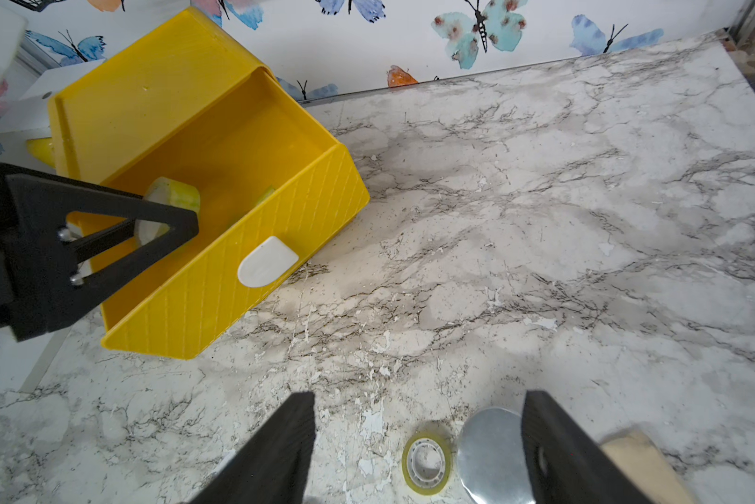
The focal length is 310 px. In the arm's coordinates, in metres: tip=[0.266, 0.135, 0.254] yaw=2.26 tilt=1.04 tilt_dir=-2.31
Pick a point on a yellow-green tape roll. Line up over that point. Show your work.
Yellow-green tape roll: at (427, 464)
Going straight down, the gripper lands at: (461, 432)
Gap right in the image ≈ -0.042 m
Gap up in the image ≈ -0.023 m
Image right, in the arm's axes = (cos(yaw), sin(yaw)) = (cos(2.26), sin(2.26)) = (-0.636, 0.772)
Image up, in the arm's axes = (-sin(yaw), cos(yaw)) = (-0.772, -0.636)
Move = gap right × image right + gap up × image up = -0.042 × (-0.636, 0.772) + (-0.023) × (-0.772, -0.636) = (0.044, -0.018) m
New position = tip + move = (0.266, 0.135) + (0.044, -0.018) = (0.310, 0.117) m
Length of the move = √(0.044² + (-0.018)²) = 0.048 m
Lined up before the move (within 0.02 m)? 0.048 ≥ 0.02, so no
